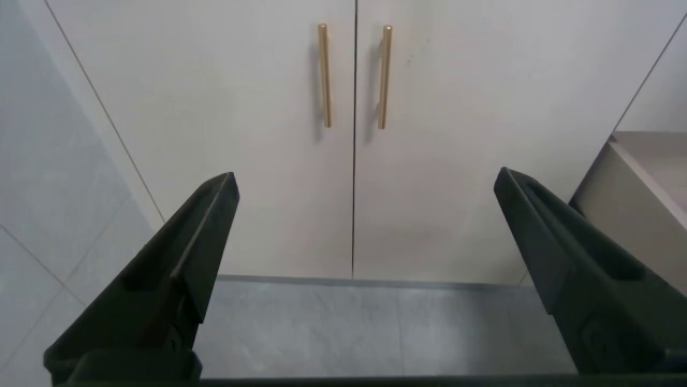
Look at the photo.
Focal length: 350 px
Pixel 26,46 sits 47 cm from the camera.
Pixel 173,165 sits 64 cm from the camera.
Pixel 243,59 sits 49 cm from the camera.
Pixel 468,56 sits 47 cm from the camera.
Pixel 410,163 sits 61 cm from the camera.
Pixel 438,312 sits 92 cm from the camera.
